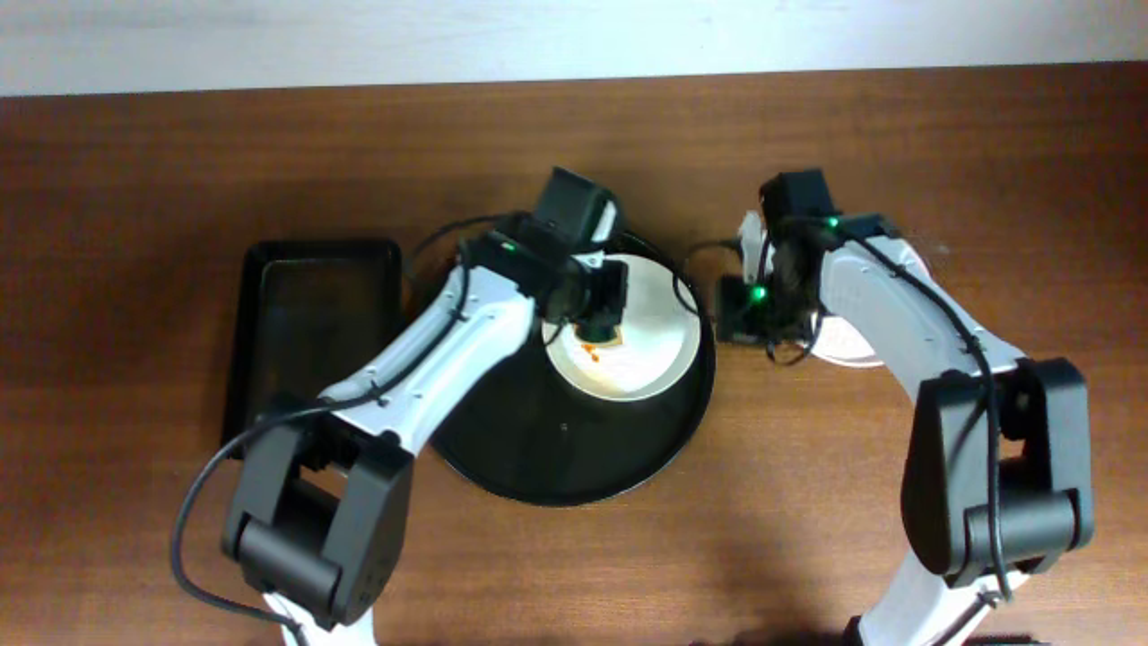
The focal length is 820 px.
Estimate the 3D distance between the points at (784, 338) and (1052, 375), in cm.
35.3
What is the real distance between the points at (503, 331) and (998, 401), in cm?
32.6
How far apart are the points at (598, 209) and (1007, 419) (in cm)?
34.9
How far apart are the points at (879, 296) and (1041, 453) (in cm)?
14.3
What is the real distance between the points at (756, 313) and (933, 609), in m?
0.324
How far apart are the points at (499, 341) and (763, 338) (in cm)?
33.2
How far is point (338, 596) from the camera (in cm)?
47.3
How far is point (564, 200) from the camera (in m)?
0.672
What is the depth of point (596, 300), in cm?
78.9
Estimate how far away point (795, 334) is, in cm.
83.2
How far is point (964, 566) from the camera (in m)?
0.488
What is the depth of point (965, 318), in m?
0.544
